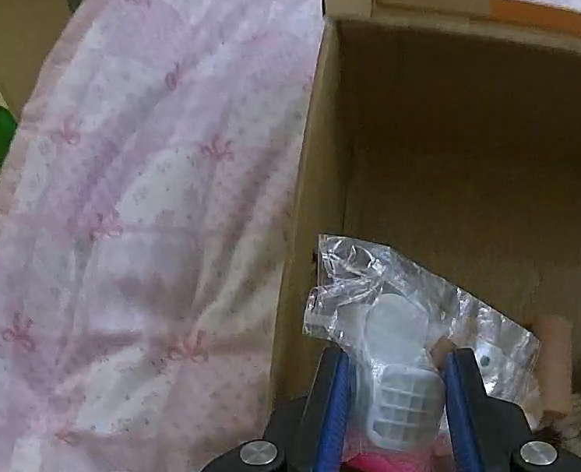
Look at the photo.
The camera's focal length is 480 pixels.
Operator: How far do you reckon the spot at (315,80) is from the spot at (440,99), in cm? No need to be exact. Digits only.
Robot: 7
Operator: For the spot at (315,465) and the spot at (161,208), which is farther from the camera?
Robot: spot at (161,208)
Operator: Estimate how far the spot at (241,241) lies from the spot at (146,121) in the physical scene. Give it in cm. No need to be exact. Digits only.
Robot: 12
Operator: For the spot at (232,50) and the spot at (315,80), whose distance to the camera is larger?
Robot: spot at (232,50)
Operator: Calculate the distance from the spot at (161,208) to the spot at (232,50). Give it in cm. No need to be exact. Digits only.
Robot: 16
Operator: The spot at (146,121) or the spot at (241,241): which one is farther away from the camera?
Robot: spot at (146,121)
Operator: Tell me the distance between the camera and the spot at (440,99). Give it in cm. No need to be exact. Digits only.
Robot: 20
